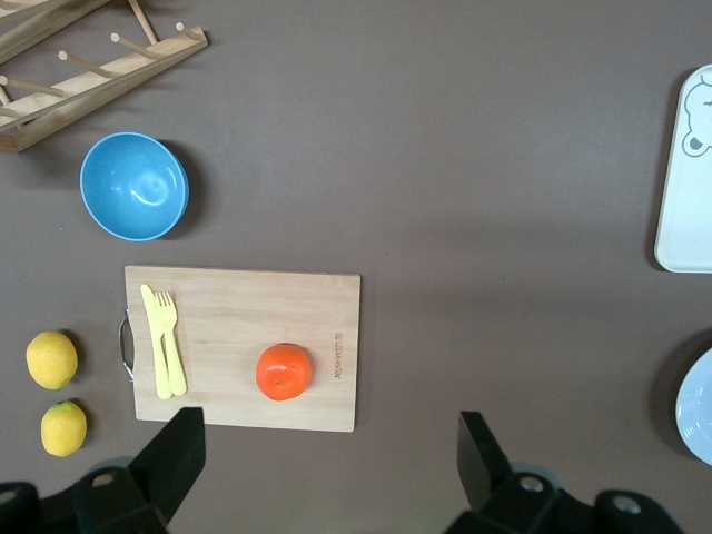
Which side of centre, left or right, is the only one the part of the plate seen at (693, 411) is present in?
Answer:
Right
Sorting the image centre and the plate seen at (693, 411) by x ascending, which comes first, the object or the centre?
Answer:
The centre
